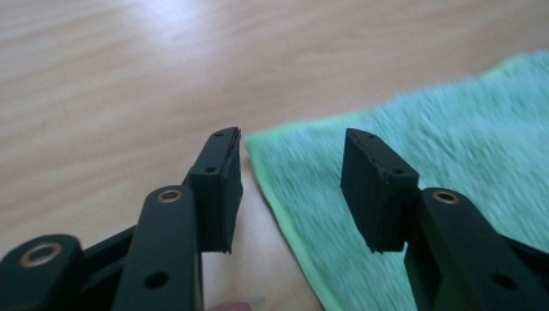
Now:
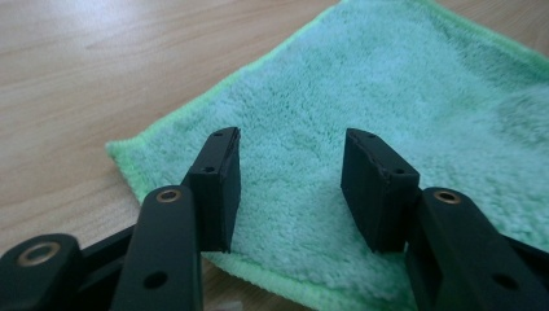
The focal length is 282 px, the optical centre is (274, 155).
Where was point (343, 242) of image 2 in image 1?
hidden
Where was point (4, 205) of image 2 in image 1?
[112, 157]
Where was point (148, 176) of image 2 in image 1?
hidden
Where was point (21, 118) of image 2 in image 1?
[123, 94]
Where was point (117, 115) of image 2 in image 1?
[191, 93]
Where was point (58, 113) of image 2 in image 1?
[149, 91]
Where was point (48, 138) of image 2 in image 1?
[141, 109]
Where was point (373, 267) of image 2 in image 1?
hidden
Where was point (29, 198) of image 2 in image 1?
[128, 153]
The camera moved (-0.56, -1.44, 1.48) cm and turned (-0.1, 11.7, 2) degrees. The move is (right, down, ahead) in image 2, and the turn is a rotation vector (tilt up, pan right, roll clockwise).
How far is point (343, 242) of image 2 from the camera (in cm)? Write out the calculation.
In image 1: hidden, so can't triangulate
Depth ≈ 9.3 cm
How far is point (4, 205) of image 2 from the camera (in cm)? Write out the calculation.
In image 1: (112, 157)
Lens distortion: small
Without the rotation = (112, 157) rotated by (0.1, -11.7, -2) degrees = (24, 164)
Shift in y = 164 − 205 = -41 px
Pixels from centre = 164 − 155 = 9 px
Depth = (focal length × move down − pixels from centre × move ahead) ÷ shift = (282 × (-1.44) − 9 × 1.48) ÷ (-41) = (-406.08 − 13.32) ÷ (-41) = -419.4 ÷ (-41) = 10.2 cm
